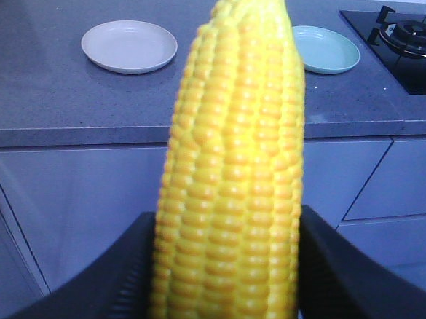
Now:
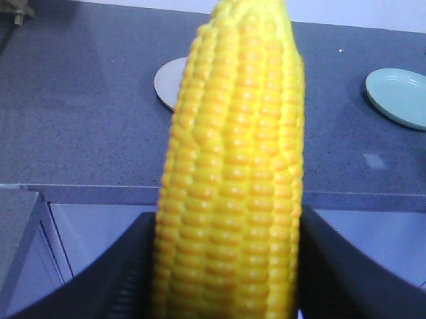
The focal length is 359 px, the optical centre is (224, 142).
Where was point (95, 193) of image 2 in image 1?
[26, 136]
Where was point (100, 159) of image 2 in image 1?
[30, 108]
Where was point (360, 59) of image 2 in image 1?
hidden
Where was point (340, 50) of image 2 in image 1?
hidden
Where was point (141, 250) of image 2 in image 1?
on the gripper
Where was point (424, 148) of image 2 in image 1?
[326, 88]
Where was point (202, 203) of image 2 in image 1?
moved
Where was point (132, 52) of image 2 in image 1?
[63, 20]
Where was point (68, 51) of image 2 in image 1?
[0, 21]
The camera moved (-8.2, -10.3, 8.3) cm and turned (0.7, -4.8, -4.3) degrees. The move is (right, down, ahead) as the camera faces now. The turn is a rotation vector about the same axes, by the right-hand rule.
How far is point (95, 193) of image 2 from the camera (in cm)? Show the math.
In image 1: (26, 136)
Lens distortion: small
Corrected for the turn = (26, 136) rotated by (-0.7, 4.8, 4.3) degrees = (64, 127)
Disparity in y = 127 - 193 = -66 px
Pixels from centre = 127 - 142 = -15 px
Depth = (focal length * move down - pixels from centre * move ahead) / disparity = (359 * (-10.3) - (-15) * 8.3) / (-66) = (-3697.7 - (-124.5)) / (-66) = -3573.2 / (-66) = 54.1 cm
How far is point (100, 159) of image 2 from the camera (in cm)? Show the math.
In image 1: (30, 108)
Lens distortion: small
Corrected for the turn = (30, 108) rotated by (-0.7, 4.8, 4.3) degrees = (70, 101)
Disparity in y = 101 - 159 = -58 px
Pixels from centre = 101 - 142 = -41 px
Depth = (focal length * move down - pixels from centre * move ahead) / disparity = (359 * (-10.3) - (-41) * 8.3) / (-58) = (-3697.7 - (-340.3)) / (-58) = -3357.4 / (-58) = 57.9 cm
